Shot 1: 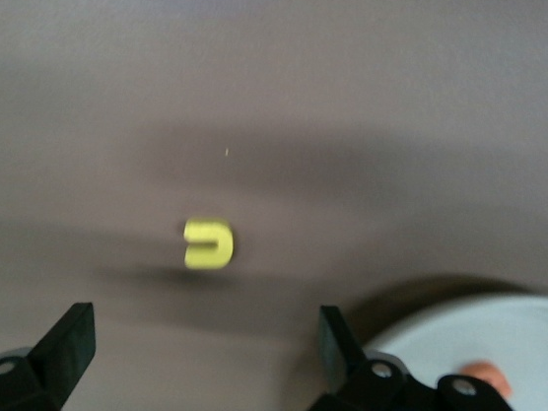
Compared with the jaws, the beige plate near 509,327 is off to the right.
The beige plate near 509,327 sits 208 millimetres from the camera.
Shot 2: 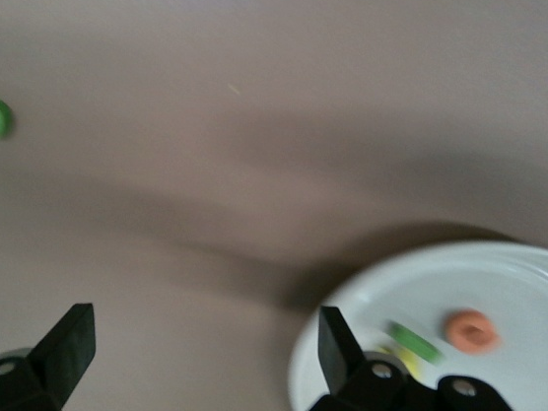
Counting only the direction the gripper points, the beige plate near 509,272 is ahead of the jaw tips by 44 millimetres.
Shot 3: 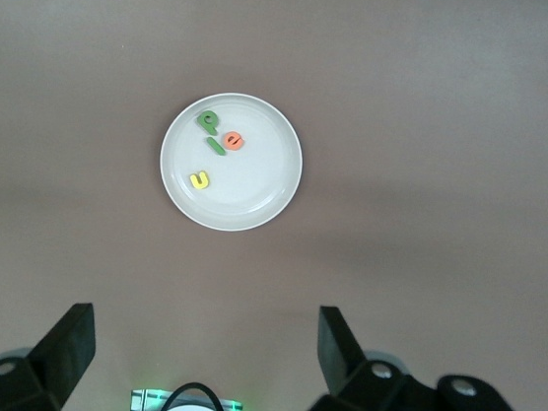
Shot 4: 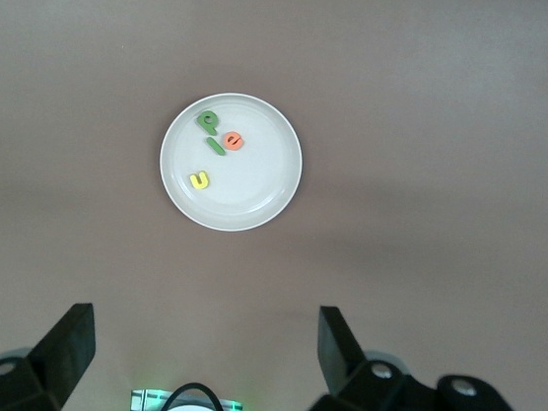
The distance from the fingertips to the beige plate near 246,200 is 404 millimetres.
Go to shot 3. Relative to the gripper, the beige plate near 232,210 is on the right.
